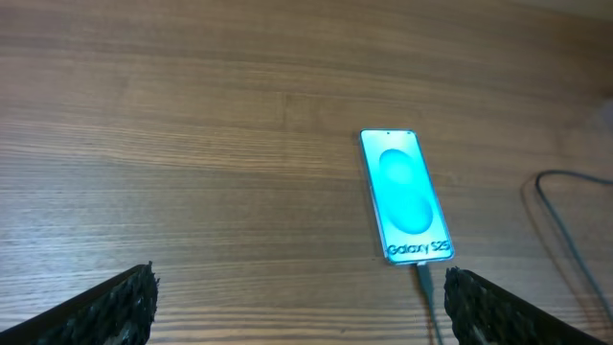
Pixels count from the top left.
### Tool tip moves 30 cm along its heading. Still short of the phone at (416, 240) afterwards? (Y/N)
N

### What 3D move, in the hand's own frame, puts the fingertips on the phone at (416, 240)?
Move 10.4 cm right, 11.5 cm down and 16.7 cm forward.

